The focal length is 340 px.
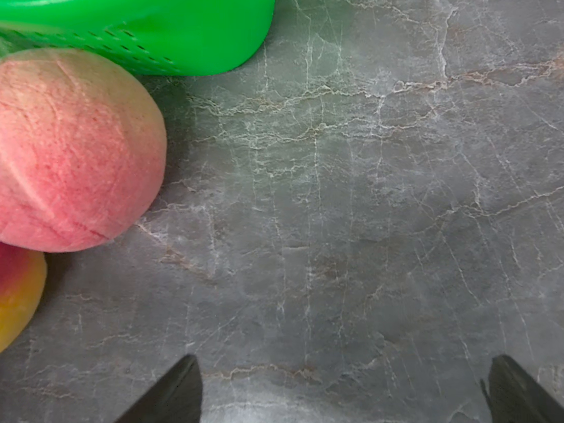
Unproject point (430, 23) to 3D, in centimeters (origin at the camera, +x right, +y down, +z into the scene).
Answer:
(7.9, -9.3, 16.6)

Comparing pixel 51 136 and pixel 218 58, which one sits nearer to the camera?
pixel 51 136

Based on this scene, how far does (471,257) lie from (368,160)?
63mm

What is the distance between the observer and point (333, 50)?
0.176 meters

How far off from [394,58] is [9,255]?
0.186 metres

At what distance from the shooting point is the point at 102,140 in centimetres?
13.4

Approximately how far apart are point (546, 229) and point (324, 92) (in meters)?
0.122

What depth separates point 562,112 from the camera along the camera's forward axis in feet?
0.472

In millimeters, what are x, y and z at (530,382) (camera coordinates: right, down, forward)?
(62, 40, 80)

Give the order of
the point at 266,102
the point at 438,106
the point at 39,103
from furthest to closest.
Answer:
the point at 266,102 > the point at 438,106 > the point at 39,103

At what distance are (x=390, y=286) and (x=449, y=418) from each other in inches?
2.10

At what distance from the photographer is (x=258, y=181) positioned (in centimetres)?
17.4

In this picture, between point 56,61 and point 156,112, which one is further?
point 156,112

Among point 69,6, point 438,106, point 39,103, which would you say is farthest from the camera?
point 438,106

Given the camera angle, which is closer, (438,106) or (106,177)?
(106,177)

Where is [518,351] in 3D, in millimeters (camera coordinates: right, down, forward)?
(100, 55, 136)

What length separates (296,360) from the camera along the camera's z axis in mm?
157

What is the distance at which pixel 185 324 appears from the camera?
172 mm

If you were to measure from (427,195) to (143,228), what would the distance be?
13.9 cm

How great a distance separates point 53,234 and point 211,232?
0.194 feet

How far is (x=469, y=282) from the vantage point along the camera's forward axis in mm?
144

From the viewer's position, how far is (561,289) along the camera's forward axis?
0.134 meters

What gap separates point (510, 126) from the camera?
0.149 meters
